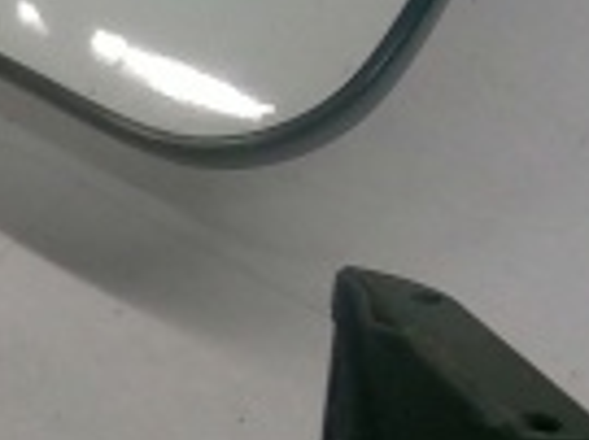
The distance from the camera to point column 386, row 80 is 147 mm.
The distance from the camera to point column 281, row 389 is 157 mm.
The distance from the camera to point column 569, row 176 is 206 mm.
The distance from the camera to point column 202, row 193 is 185 mm.
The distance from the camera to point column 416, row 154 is 204 mm.
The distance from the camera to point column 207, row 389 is 154 mm.
